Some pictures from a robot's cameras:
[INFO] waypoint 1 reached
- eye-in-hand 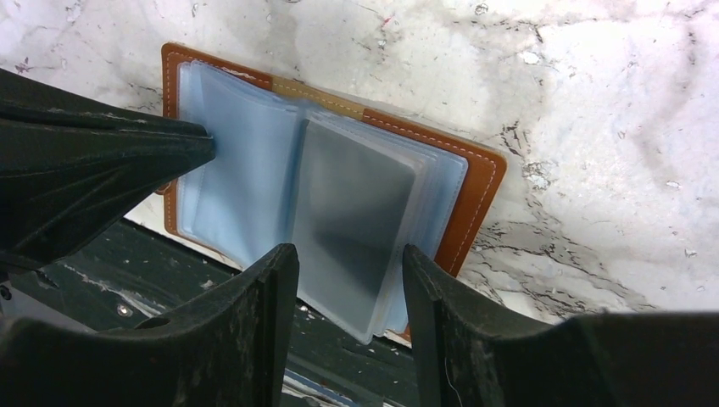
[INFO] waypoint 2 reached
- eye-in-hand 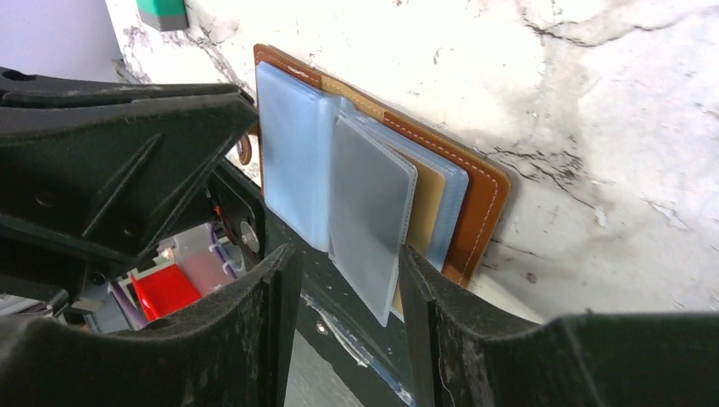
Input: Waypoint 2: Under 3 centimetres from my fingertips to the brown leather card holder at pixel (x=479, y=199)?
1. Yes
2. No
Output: 2
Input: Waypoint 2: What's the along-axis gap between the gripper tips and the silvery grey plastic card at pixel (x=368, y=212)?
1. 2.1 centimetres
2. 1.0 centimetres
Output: 1
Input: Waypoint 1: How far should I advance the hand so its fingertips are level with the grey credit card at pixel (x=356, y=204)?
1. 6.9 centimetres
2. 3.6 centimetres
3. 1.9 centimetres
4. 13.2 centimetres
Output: 3
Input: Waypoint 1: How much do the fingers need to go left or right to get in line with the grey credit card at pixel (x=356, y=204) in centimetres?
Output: 0.3 centimetres right.
